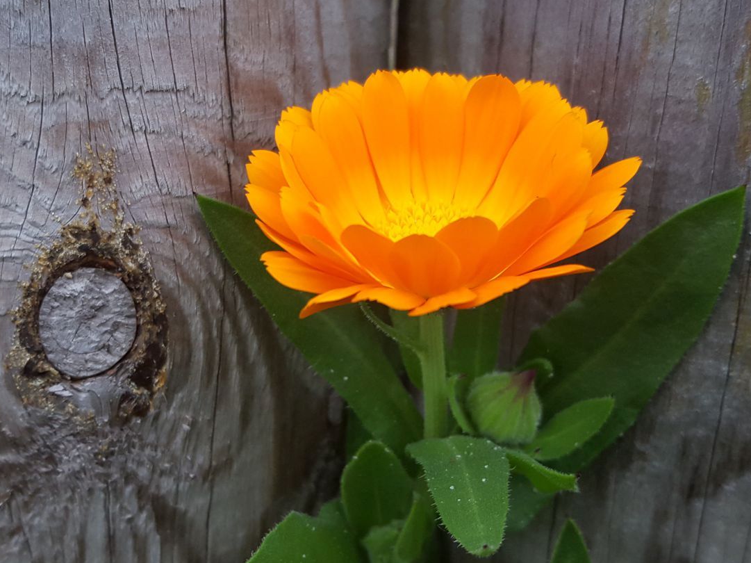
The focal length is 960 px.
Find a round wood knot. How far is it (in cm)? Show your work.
Position in the image: (87, 322)
Endpoints: (72, 377), (101, 269)
Span in the image = sqrt((101 - 72)^2 + (377 - 269)^2) = 112 px
True span ≈ 1.7 cm
Distance from the camera = focal length * true span / span in the image = 960 * 1.7 / 112 = 14.6 cm
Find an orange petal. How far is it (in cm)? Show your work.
Position in the image: (388, 134)
Endpoints: (378, 71), (399, 206)
Span in the image = sqrt((399 - 378)^2 + (206 - 71)^2) = 137 px
True span ≈ 2.1 cm
Distance from the camera = focal length * true span / span in the image = 960 * 2.1 / 137 = 14.7 cm
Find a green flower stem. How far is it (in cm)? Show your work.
Position in the image: (434, 374)
Endpoints: (431, 313), (436, 436)
Span in the image = sqrt((436 - 431)^2 + (436 - 313)^2) = 123 px
True span ≈ 2.0 cm
Distance from the camera = focal length * true span / span in the image = 960 * 2.0 / 123 = 15.6 cm
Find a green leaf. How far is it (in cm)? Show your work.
Position in the image: (640, 317)
Endpoints: (563, 465), (740, 187)
Span in the image = sqrt((740 - 563)^2 + (465 - 187)^2) = 330 px
True span ≈ 5.4 cm
Distance from the camera = focal length * true span / span in the image = 960 * 5.4 / 330 = 15.7 cm
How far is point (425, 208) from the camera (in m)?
0.158
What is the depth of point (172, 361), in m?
0.152
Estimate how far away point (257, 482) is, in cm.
17.0
